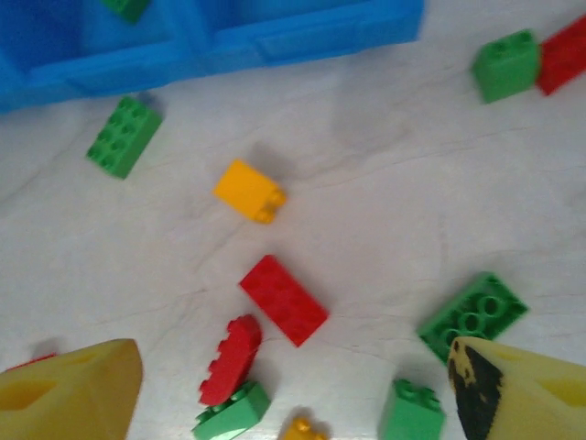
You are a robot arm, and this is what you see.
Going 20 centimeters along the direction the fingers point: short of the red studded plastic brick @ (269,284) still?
No
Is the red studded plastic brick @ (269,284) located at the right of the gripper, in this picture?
No
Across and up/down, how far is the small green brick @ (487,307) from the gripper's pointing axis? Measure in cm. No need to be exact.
The alignment correction needed for the small green brick @ (487,307) in the gripper frame is 13 centimeters to the right and 8 centimeters down.
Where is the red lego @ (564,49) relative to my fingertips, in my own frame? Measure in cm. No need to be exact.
Travel 18 centimeters to the right, 7 centimeters up and 19 centimeters forward.
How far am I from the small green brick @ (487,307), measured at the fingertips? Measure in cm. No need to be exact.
Something like 19 centimeters.
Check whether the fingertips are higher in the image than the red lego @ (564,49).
No.
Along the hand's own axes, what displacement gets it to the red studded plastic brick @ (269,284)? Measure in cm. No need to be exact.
The hand-frame displacement from the fingertips to the red studded plastic brick @ (269,284) is 2 centimeters to the left, 8 centimeters down and 15 centimeters forward.
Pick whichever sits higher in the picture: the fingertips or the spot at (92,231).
In the picture, the spot at (92,231) appears higher than the fingertips.
